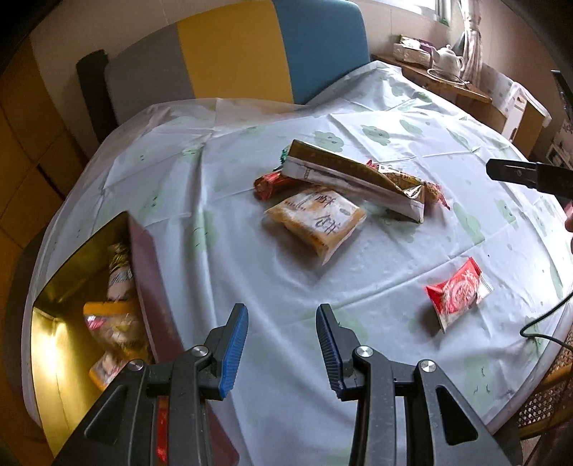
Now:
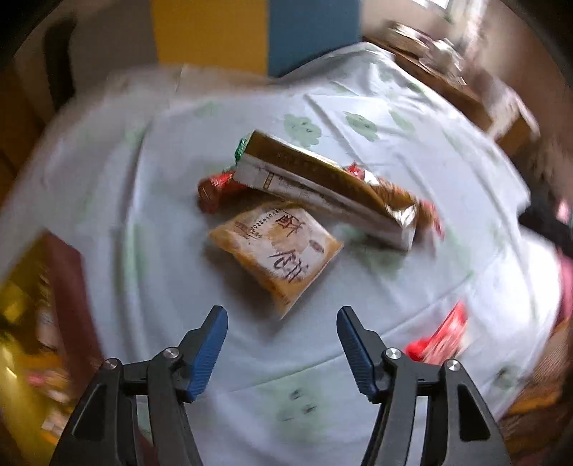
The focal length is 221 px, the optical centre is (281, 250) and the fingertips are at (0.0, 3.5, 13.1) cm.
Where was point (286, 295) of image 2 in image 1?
[326, 243]
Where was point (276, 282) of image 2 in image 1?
[317, 234]
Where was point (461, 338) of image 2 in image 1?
[477, 288]
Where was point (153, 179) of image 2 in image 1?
[216, 181]
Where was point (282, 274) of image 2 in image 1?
[322, 230]
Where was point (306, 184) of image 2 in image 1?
[333, 173]
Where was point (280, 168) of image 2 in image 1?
[315, 164]
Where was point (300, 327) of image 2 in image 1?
[338, 273]
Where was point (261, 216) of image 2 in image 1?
[304, 198]
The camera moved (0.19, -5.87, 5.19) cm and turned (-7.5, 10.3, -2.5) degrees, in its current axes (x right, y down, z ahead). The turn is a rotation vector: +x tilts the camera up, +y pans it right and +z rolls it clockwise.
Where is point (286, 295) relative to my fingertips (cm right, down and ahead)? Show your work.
In image 1: (326, 243)
Lens distortion: small
Without the rotation = (326, 243) rotated by (7.5, -10.3, 2.5) degrees = (287, 215)
Parallax in y = 215 - 295 = -80 px
Pixels from centre = 215 - 250 = -35 px
Depth = (focal length * move down - pixels from centre * move ahead) / parallax = (221 * (-5.87) - (-35) * 5.19) / (-80) = (-1297.27 - (-181.65)) / (-80) = -1115.62 / (-80) = 13.9 cm
Right of the camera = (x - centre x) * depth / focal length = (286 - 281) * 13.9 / 221 = 0.3 cm
Down from the camera = (y - centre y) * depth / focal length = (295 - 250) * 13.9 / 221 = 2.8 cm
From the fingertips = (right, down, depth) - fingertips = (0.3, 2.8, 13.9) - (0.0, 3.5, 13.1) = (0.3, -0.7, 0.8) cm
Is that point where the fingertips would close? maybe
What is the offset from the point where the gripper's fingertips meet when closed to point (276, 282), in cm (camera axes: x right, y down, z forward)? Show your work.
In image 1: (317, 234)
Lens distortion: small
Without the rotation = (317, 234) rotated by (7.5, -10.3, 2.5) degrees = (278, 206)
Parallax in y = 206 - 282 = -76 px
Pixels from centre = 206 - 250 = -44 px
Depth = (focal length * move down - pixels from centre * move ahead) / parallax = (221 * (-5.87) - (-44) * 5.19) / (-76) = (-1297.27 - (-228.36)) / (-76) = -1068.91 / (-76) = 14.1 cm
Right of the camera = (x - centre x) * depth / focal length = (276 - 281) * 14.1 / 221 = -0.3 cm
Down from the camera = (y - centre y) * depth / focal length = (282 - 250) * 14.1 / 221 = 2.0 cm
From the fingertips = (right, down, depth) - fingertips = (-0.3, 2.0, 14.1) - (0.0, 3.5, 13.1) = (-0.3, -1.5, 1.0) cm
Is that point where the fingertips would close? maybe
